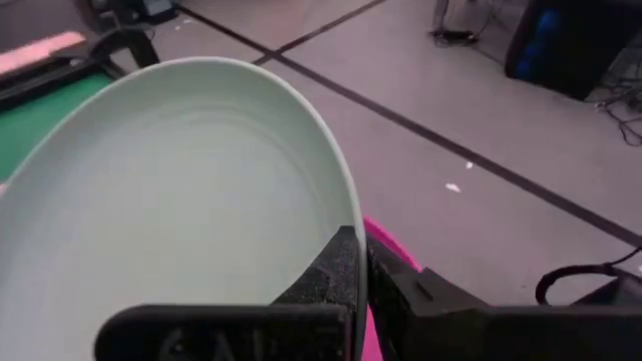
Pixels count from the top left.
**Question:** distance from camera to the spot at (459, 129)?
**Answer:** It's roughly 1.47 meters from the lens.

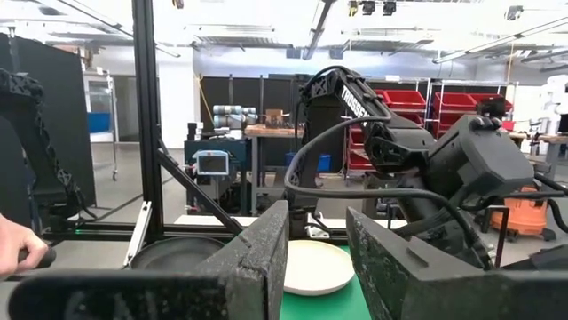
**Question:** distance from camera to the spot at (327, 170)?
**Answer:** It's roughly 3.69 meters from the lens.

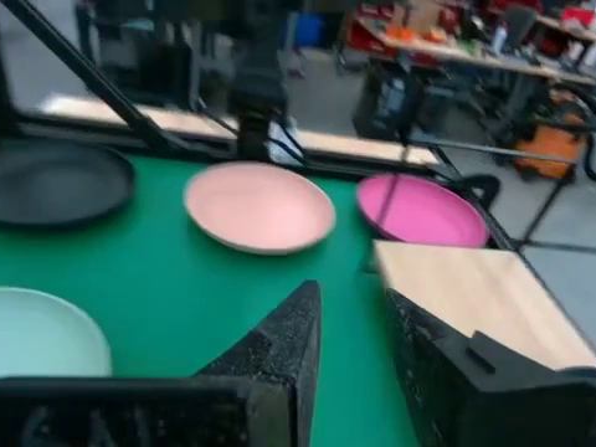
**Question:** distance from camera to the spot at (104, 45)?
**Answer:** It's roughly 2.27 meters from the lens.

